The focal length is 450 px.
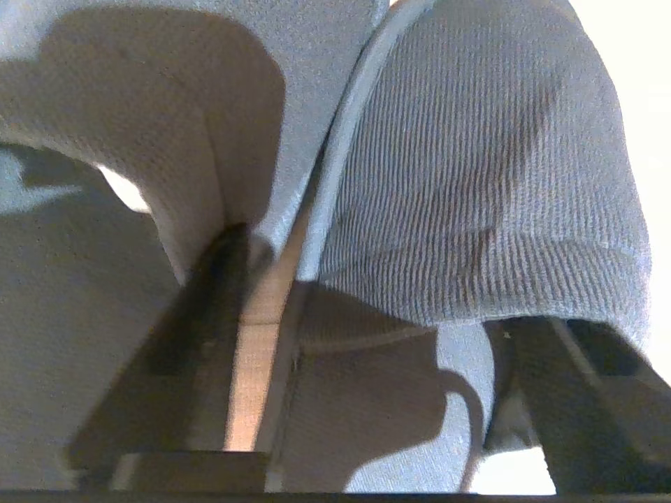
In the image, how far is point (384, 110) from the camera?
0.448 ft

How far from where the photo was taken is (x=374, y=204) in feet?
0.406

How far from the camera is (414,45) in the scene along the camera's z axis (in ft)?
0.474

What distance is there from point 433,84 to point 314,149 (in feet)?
0.133

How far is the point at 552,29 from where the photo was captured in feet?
0.450

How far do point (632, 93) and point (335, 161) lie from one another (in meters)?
0.160

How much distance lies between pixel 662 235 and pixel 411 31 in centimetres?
16.9

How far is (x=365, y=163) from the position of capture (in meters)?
0.132

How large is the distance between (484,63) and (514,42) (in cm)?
1.2

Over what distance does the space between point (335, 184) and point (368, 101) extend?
1.15 inches

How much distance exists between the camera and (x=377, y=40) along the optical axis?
0.464 ft

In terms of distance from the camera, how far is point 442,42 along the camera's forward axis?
0.141 metres

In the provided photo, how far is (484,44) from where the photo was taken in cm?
13.6

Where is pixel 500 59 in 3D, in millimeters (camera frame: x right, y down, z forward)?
(49, -57, 132)

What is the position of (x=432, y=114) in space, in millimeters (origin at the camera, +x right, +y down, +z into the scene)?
(28, -39, 129)

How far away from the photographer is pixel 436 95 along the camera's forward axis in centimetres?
13.2

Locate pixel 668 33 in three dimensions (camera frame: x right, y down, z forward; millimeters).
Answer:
(157, -103, 209)

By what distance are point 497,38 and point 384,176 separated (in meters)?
0.058
